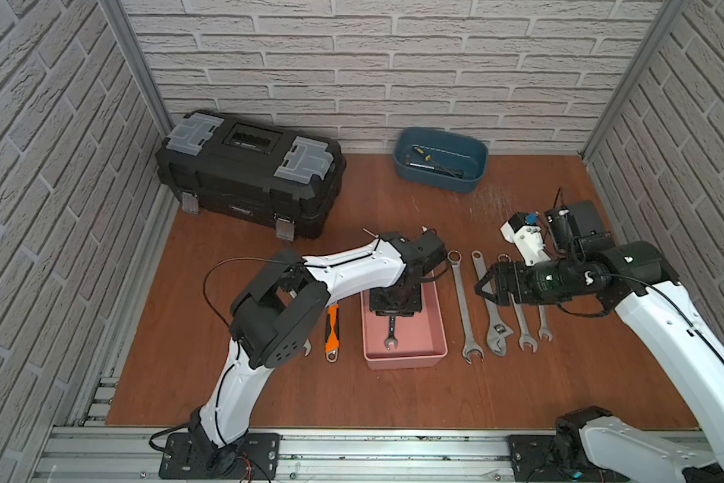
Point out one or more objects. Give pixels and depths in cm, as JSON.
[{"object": "teal plastic bin", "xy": [447, 159], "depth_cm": 121.4}, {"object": "black plastic toolbox", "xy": [308, 173], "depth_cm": 93.8}, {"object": "screwdriver in teal bin", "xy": [419, 158], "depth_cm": 120.8}]
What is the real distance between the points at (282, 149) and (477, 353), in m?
0.61
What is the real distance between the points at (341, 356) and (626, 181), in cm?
83.7
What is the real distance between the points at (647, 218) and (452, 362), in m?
0.59
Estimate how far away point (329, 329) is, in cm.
89.5
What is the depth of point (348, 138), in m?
1.24
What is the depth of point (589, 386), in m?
0.84
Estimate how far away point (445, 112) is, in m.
1.17
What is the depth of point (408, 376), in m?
0.85
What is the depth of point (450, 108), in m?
1.16
